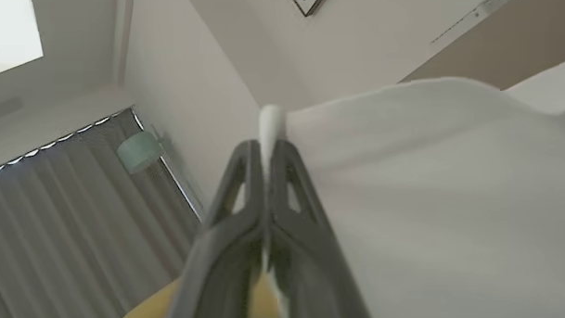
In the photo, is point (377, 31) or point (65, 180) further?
point (65, 180)

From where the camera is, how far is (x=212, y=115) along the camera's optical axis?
2.45 m

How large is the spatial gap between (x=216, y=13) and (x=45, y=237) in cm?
217.6

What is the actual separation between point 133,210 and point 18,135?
1030 mm

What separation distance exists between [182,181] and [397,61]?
228.4 centimetres

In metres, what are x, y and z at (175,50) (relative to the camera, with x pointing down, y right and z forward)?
(-0.597, -0.588, 2.427)

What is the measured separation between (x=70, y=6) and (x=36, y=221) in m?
1.59

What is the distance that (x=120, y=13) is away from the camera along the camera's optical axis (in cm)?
273.2

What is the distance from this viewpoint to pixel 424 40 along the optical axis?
1514mm

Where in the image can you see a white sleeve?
(503, 247)

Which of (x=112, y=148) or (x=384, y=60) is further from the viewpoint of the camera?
(x=112, y=148)

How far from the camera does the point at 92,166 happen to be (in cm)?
346.0

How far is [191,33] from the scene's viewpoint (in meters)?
2.18

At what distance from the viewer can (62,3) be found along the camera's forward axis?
245.2 cm

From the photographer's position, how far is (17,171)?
3.25m

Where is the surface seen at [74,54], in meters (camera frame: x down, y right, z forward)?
(-0.718, -1.428, 2.989)

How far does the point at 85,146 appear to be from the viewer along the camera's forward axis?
137.17 inches

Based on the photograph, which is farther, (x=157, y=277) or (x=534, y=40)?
(x=157, y=277)
